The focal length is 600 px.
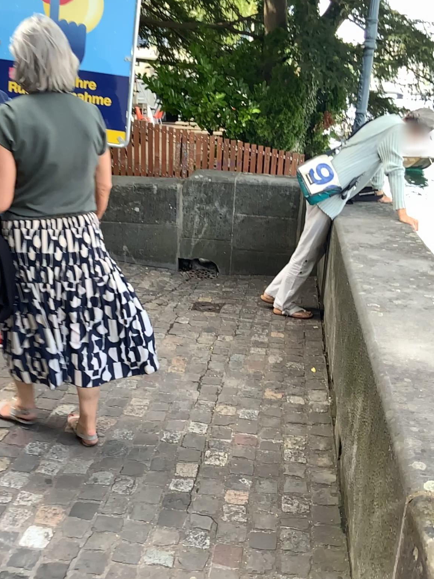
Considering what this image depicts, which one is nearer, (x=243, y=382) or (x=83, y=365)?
(x=83, y=365)

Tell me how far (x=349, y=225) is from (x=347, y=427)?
57.1 inches

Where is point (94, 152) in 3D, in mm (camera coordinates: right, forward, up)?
(-453, 2192, 507)

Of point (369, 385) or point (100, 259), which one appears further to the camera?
point (100, 259)

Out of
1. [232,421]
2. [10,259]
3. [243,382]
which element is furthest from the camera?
[243,382]

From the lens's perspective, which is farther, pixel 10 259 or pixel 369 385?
pixel 10 259

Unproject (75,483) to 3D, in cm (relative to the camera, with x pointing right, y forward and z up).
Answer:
(-53, 226, -73)

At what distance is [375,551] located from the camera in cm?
185

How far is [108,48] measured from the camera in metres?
4.13

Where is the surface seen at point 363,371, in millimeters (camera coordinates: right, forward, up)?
(561, 2309, -312)

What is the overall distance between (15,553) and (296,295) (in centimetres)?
262

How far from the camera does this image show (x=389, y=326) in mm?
2036

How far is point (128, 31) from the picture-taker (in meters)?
4.13

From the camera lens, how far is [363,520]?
78.3 inches

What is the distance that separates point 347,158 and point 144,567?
266 cm

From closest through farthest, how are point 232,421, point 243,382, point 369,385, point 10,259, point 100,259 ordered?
point 369,385, point 10,259, point 100,259, point 232,421, point 243,382

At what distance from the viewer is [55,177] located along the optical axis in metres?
2.12

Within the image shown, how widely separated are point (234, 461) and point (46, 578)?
2.91 feet

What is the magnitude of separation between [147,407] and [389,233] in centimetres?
161

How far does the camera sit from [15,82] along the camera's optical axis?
2076 mm

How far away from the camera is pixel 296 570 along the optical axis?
1896 millimetres

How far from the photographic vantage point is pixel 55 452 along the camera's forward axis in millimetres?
2436

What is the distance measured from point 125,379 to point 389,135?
212 centimetres
